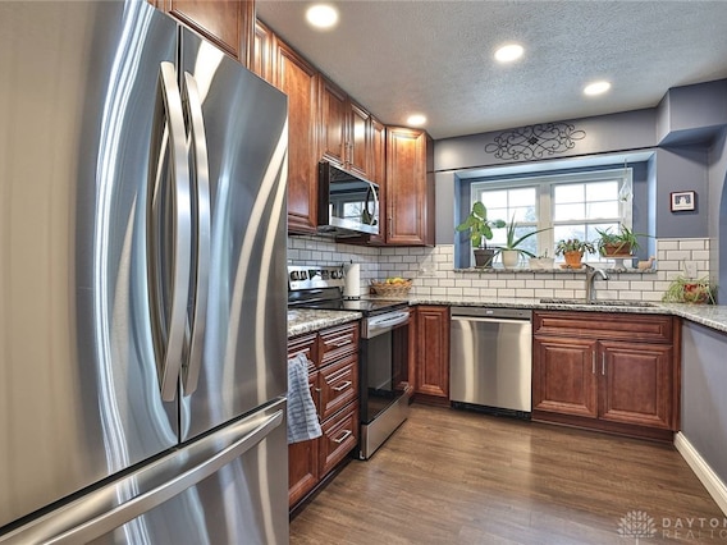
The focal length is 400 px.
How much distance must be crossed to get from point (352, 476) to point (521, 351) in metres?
1.57

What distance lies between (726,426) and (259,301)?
2224 mm

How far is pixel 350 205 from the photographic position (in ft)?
8.96

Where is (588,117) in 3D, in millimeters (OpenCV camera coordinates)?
(1814, -1259, 3312)

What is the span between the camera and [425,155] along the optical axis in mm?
3614

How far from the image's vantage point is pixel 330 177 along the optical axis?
250 cm

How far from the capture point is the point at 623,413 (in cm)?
276

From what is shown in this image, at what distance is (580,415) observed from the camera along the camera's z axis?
286cm

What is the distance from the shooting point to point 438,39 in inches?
85.8

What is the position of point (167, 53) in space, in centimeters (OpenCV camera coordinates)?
(-44, -49, 89)

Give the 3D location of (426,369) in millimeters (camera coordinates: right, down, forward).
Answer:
(513, 789, 3296)

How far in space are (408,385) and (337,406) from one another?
1247 millimetres

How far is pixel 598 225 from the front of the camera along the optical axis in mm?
3601

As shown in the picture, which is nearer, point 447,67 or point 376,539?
point 376,539

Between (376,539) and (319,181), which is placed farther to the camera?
(319,181)

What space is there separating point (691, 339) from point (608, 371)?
1.78ft

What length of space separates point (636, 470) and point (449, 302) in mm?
1521

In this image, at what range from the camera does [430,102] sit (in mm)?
3006

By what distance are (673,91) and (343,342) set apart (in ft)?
9.34

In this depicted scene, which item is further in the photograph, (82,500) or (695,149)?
(695,149)

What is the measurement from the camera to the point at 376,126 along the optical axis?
3.31m

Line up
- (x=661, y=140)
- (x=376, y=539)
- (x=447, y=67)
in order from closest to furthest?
(x=376, y=539) < (x=447, y=67) < (x=661, y=140)

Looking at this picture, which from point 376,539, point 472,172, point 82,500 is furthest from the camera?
point 472,172
